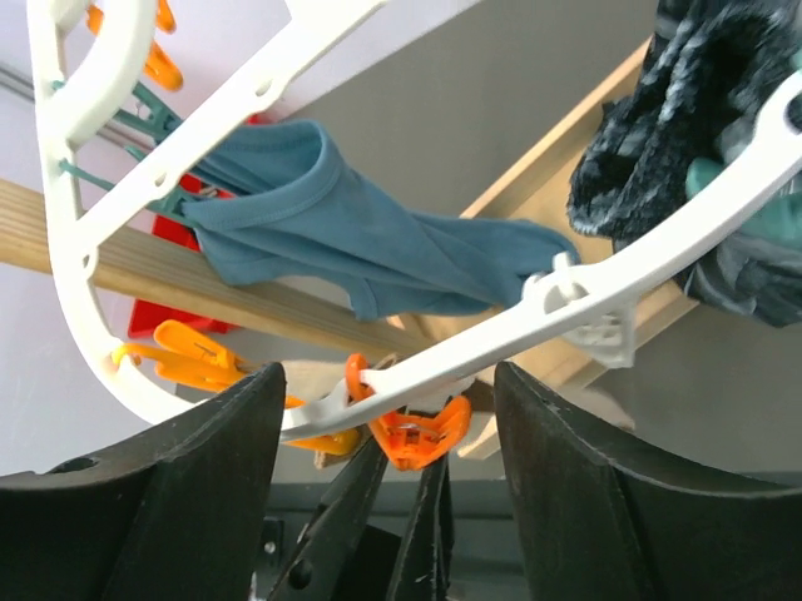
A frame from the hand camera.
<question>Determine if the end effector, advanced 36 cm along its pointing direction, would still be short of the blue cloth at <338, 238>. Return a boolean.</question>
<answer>false</answer>
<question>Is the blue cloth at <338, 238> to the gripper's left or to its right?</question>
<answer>left</answer>
